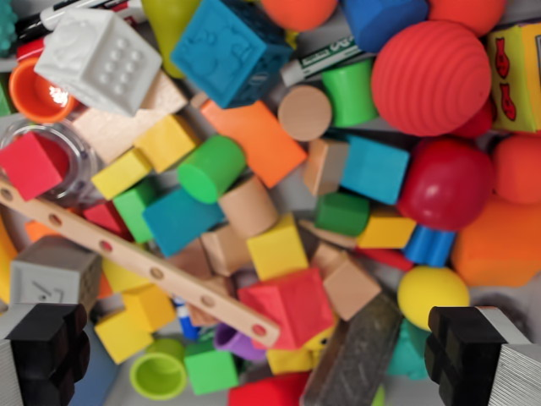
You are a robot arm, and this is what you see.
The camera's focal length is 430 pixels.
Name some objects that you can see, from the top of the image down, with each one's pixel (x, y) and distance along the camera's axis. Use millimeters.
1. blue textured cube: [230, 49], 286 mm
2. white textured cube: [95, 56], 293 mm
3. red ridged ball: [431, 78], 288 mm
4. lime green cup: [348, 88], 335 mm
5. orange rectangular block: [271, 153], 371 mm
6. red cube: [35, 164], 352 mm
7. blue textured cube: [376, 171], 353 mm
8. green cylinder block: [209, 171], 341 mm
9. red cube: [105, 215], 370 mm
10. blue textured cube: [175, 219], 365 mm
11. blue textured cube: [426, 245], 385 mm
12. orange rectangular block: [502, 248], 376 mm
13. gray cube: [57, 270], 342 mm
14. wooden strip with holes: [175, 281], 365 mm
15. yellow ball: [422, 288], 386 mm
16. red cube: [297, 302], 362 mm
17. lime green cup: [160, 374], 452 mm

